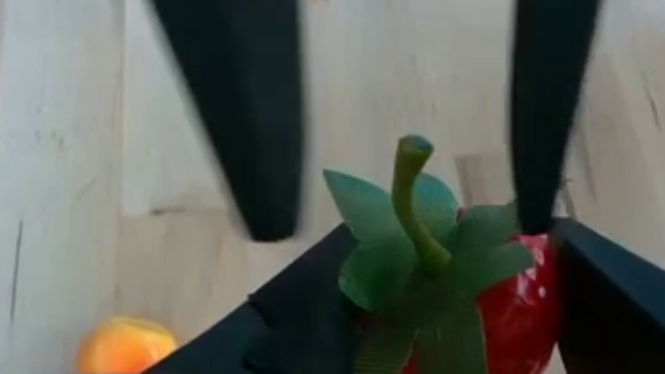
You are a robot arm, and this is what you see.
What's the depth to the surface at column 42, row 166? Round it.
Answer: 25 cm.
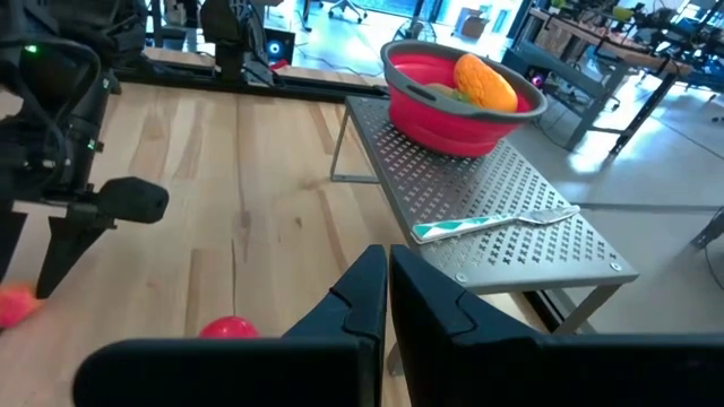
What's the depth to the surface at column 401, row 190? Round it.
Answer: 36 cm.
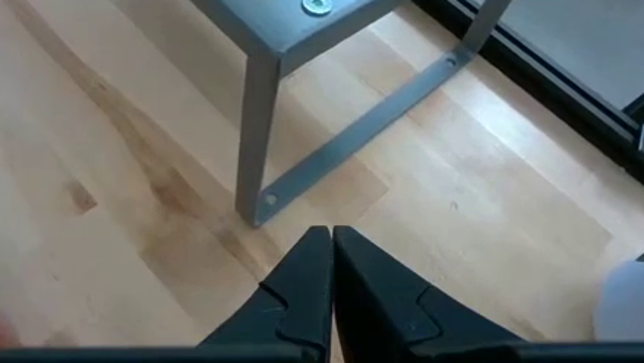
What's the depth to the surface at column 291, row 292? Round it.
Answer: 7 cm.
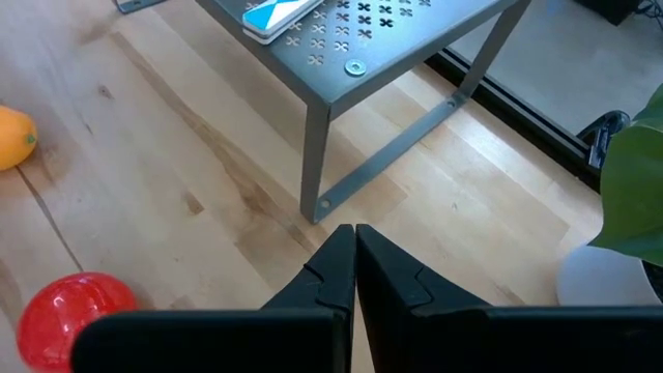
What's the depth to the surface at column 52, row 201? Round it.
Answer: 24 cm.
